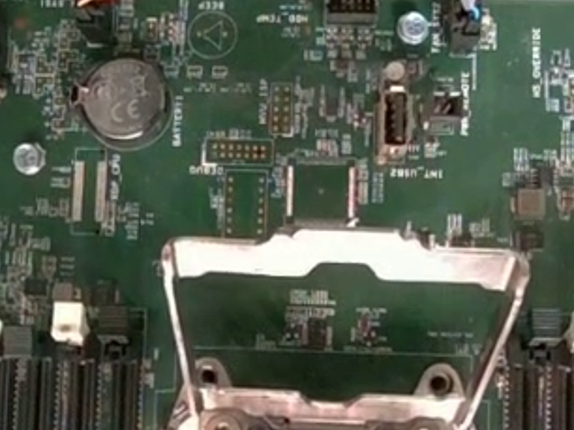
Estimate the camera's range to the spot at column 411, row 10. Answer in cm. 19.0 cm
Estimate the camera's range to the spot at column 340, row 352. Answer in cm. 17.7 cm
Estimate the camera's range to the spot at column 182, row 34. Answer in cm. 19.0 cm
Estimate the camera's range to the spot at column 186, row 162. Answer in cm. 18.5 cm
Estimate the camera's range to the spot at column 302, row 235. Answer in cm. 11.7 cm
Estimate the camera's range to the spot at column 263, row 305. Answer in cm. 17.9 cm
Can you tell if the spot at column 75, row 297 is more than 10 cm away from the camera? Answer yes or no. yes
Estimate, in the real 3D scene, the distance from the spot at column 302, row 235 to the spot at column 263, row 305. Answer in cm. 6.6 cm
